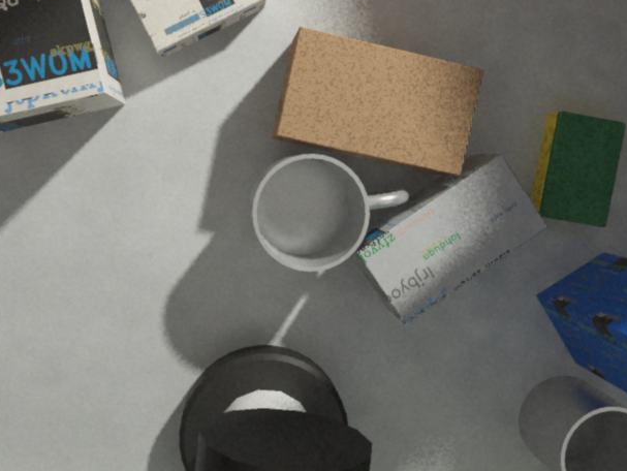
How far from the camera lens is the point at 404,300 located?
55.8 centimetres

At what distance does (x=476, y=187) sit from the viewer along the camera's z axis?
55.6 centimetres

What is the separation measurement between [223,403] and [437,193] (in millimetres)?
230

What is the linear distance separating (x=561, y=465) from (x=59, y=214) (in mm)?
430

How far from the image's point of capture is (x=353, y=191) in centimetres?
57.2

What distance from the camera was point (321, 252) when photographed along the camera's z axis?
1.968 feet

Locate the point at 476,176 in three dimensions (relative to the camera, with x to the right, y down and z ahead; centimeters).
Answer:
(12.0, -4.4, 55.5)

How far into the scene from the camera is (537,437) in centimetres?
61.1

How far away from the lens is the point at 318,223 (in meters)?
0.611

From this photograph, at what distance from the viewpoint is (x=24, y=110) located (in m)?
0.488

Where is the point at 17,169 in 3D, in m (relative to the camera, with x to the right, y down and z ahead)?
(-0.234, -0.052, 0.584)

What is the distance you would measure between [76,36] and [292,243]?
0.231 metres

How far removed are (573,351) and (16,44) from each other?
49.1cm

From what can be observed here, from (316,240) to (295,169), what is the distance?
2.34 inches

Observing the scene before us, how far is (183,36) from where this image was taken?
0.551 m

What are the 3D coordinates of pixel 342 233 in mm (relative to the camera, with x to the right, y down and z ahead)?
(23, -1, 605)

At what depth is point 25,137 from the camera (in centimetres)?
58.2
